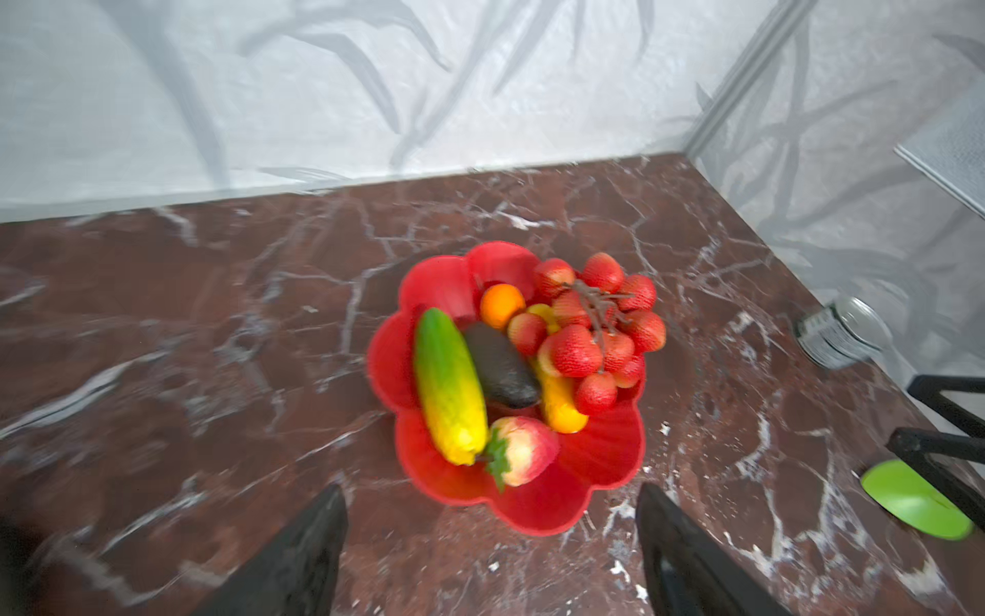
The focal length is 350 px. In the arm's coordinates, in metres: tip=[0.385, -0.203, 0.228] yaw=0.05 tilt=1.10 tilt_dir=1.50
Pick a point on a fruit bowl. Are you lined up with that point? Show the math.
Fruit bowl: at (600, 458)
Going straight down, the gripper lands at: (425, 548)
Offset right in the image ≈ 0.146 m
Offset up in the image ≈ 0.061 m
Image right, in the arm's axes = (cos(yaw), sin(yaw)) = (cos(0.05), sin(0.05)) = (0.999, 0.050)
Image up, in the arm's axes = (-sin(yaw), cos(yaw)) = (-0.050, 0.999)
Move = offset right · image right + offset up · image up = 0.146 · (0.999, 0.050) + 0.061 · (-0.050, 0.999) = (0.143, 0.068) m
Target = tip + move = (0.385, -0.203) + (0.143, 0.068) = (0.528, -0.135) m
Distance to move = √(0.143² + 0.068²) = 0.158 m
Lined up (within 0.02 m)? 0.158 ≥ 0.02, so no
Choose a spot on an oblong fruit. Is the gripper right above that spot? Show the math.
Oblong fruit: at (449, 392)
Going straight down, the gripper lands at: (425, 548)
Offset right in the image ≈ 0.007 m
Offset up in the image ≈ 0.097 m
Image right, in the arm's axes = (cos(yaw), sin(yaw)) = (cos(0.05), sin(0.05)) = (0.999, 0.050)
Image up, in the arm's axes = (-sin(yaw), cos(yaw)) = (-0.050, 0.999)
Move = offset right · image right + offset up · image up = 0.007 · (0.999, 0.050) + 0.097 · (-0.050, 0.999) = (0.002, 0.097) m
Target = tip + move = (0.385, -0.203) + (0.002, 0.097) = (0.387, -0.106) m
Distance to move = √(0.002² + 0.097²) = 0.097 m
Lined up (within 0.02 m)? 0.097 ≥ 0.02, so no
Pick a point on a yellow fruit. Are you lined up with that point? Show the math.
Yellow fruit: at (504, 302)
Going straight down, the gripper lands at: (425, 548)
Offset right in the image ≈ 0.058 m
Offset up in the image ≈ 0.192 m
Image right, in the arm's axes = (cos(yaw), sin(yaw)) = (cos(0.05), sin(0.05)) = (0.999, 0.050)
Image up, in the arm's axes = (-sin(yaw), cos(yaw)) = (-0.050, 0.999)
Move = offset right · image right + offset up · image up = 0.058 · (0.999, 0.050) + 0.192 · (-0.050, 0.999) = (0.048, 0.195) m
Target = tip + move = (0.385, -0.203) + (0.048, 0.195) = (0.433, -0.008) m
Distance to move = √(0.048² + 0.195²) = 0.201 m
Lined up (within 0.02 m)? 0.201 ≥ 0.02, so no
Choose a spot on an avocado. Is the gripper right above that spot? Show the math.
Avocado: at (508, 379)
Going straight down, the gripper lands at: (425, 548)
Offset right in the image ≈ 0.059 m
Offset up in the image ≈ 0.115 m
Image right, in the arm's axes = (cos(yaw), sin(yaw)) = (cos(0.05), sin(0.05)) = (0.999, 0.050)
Image up, in the arm's axes = (-sin(yaw), cos(yaw)) = (-0.050, 0.999)
Move = offset right · image right + offset up · image up = 0.059 · (0.999, 0.050) + 0.115 · (-0.050, 0.999) = (0.053, 0.118) m
Target = tip + move = (0.385, -0.203) + (0.053, 0.118) = (0.438, -0.085) m
Distance to move = √(0.053² + 0.118²) = 0.129 m
Lined up (within 0.02 m)? 0.129 ≥ 0.02, so no
